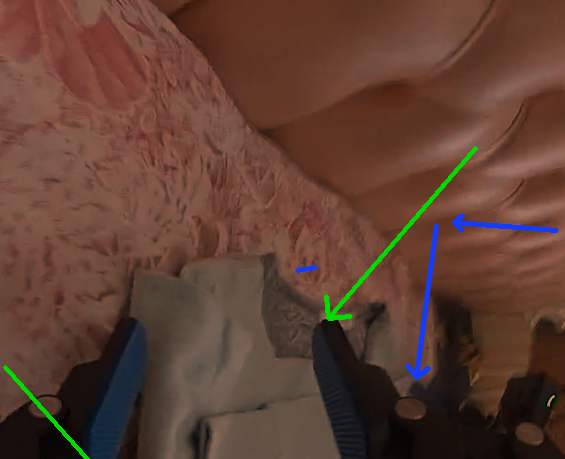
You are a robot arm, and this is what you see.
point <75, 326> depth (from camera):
11.6 cm
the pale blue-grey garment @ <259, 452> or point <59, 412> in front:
point <59, 412>
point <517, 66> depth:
26.9 cm
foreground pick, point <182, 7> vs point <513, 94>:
point <182, 7>
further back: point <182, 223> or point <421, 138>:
point <421, 138>
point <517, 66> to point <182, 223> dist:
27.2 cm
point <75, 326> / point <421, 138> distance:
31.2 cm
